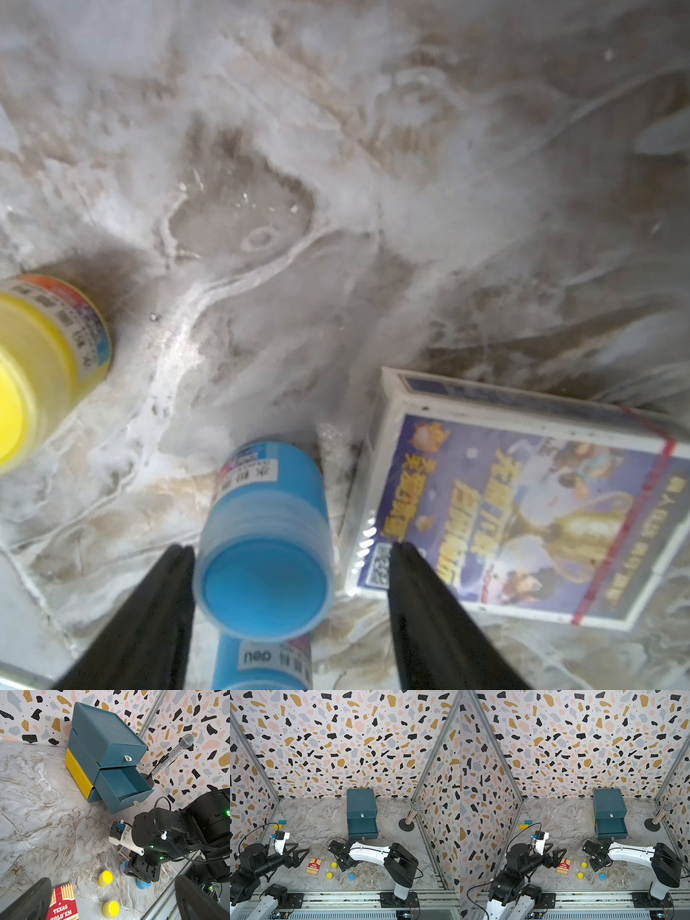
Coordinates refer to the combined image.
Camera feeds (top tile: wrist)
The overall length of the blue card box at (x=523, y=515) works out to 9.0 centimeters.
The width across the blue card box at (x=523, y=515) works out to 6.2 centimeters.
